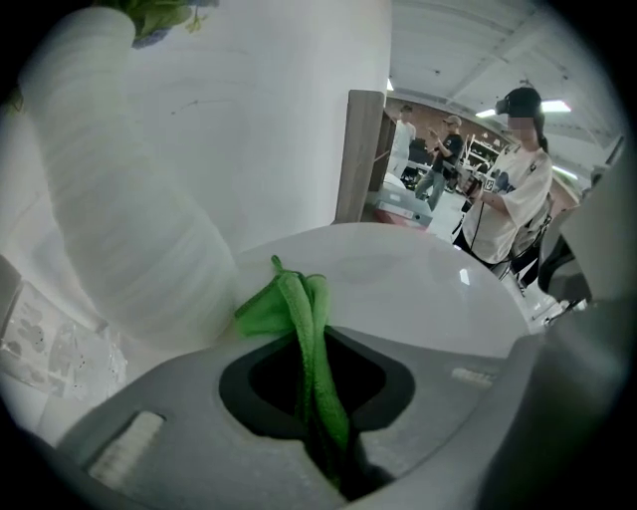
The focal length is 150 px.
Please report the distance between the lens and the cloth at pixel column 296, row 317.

about 9.6 cm

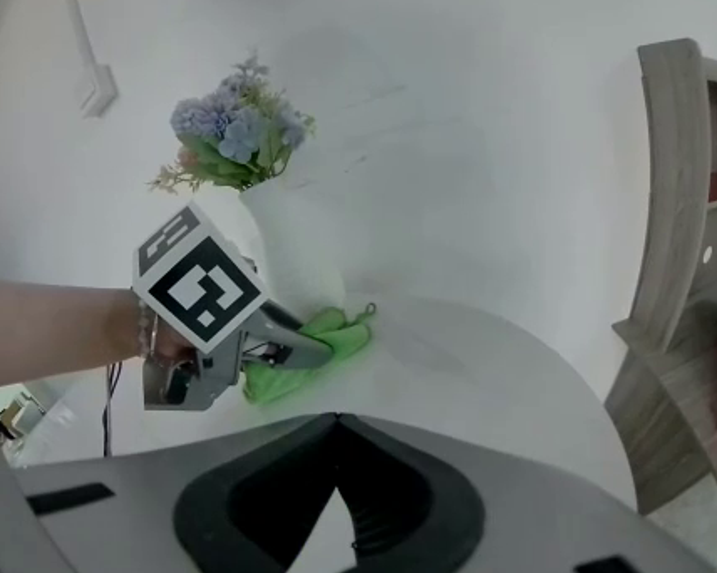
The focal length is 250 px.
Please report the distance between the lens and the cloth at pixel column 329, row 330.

about 27.0 cm

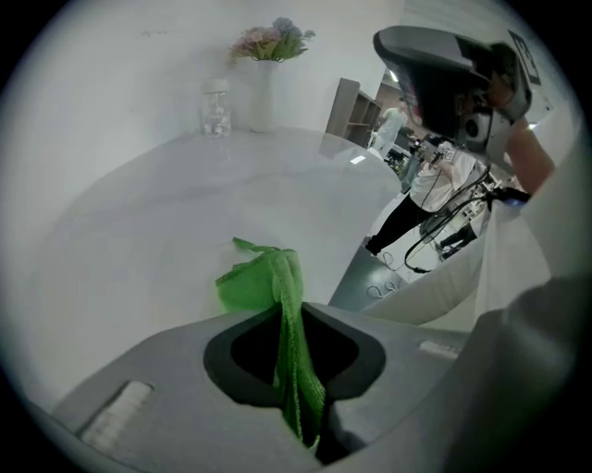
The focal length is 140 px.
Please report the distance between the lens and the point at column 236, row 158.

about 24.4 cm

